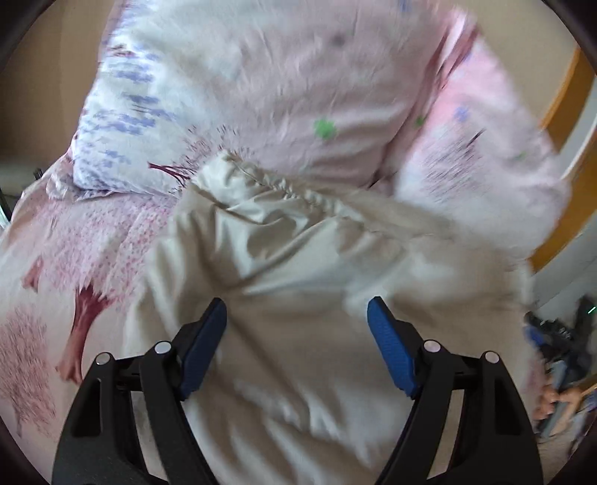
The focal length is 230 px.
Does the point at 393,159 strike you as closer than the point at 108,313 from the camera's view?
No

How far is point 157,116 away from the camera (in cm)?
16.8

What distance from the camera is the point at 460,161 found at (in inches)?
10.27

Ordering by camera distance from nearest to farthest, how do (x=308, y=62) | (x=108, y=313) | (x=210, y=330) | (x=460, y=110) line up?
(x=210, y=330) → (x=108, y=313) → (x=308, y=62) → (x=460, y=110)

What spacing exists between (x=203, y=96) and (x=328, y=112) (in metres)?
0.125

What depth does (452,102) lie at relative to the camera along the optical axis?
231 millimetres

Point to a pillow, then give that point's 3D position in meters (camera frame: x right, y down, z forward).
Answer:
(123, 108), at (-0.181, -0.142, 0.156)

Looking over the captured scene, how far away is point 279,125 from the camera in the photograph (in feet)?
0.657

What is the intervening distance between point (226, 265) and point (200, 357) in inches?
2.38

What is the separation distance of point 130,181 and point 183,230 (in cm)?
15.4

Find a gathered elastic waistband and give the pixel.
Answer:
[283,186]

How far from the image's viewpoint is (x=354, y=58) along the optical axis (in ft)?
0.575

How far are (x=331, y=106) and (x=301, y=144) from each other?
53mm

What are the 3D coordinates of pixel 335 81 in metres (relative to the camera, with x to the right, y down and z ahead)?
(0.038, -0.165, 0.189)

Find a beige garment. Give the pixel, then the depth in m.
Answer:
(298, 261), 0.133 m

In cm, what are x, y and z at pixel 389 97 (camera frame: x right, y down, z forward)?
(10.9, -17.4, 21.7)

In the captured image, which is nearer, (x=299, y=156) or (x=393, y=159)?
(x=299, y=156)

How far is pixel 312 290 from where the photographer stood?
0.132m

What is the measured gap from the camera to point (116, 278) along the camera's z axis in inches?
6.67

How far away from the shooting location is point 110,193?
21.7cm
